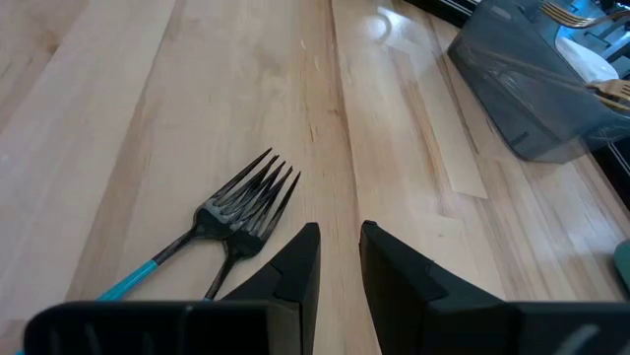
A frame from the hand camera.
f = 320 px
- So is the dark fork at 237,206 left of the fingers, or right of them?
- Confirmed: left.
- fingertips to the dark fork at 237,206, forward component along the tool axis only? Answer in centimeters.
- 5.6 cm from the fingertips.
